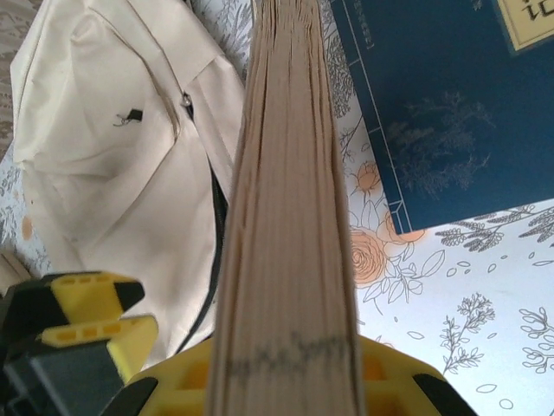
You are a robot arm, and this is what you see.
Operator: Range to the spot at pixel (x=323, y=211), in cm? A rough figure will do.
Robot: It's about 7 centimetres away.
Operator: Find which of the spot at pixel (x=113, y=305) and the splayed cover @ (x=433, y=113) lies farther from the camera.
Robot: My answer is the spot at pixel (x=113, y=305).
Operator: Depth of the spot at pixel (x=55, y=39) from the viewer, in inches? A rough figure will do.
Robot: Estimated at 14 inches.
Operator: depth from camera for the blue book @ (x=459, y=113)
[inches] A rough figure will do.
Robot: 8 inches or so.
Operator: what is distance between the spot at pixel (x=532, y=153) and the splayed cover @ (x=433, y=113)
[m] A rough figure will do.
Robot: Best guess: 0.06 metres.
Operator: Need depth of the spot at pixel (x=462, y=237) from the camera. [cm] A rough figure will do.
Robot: It's 20 centimetres away.
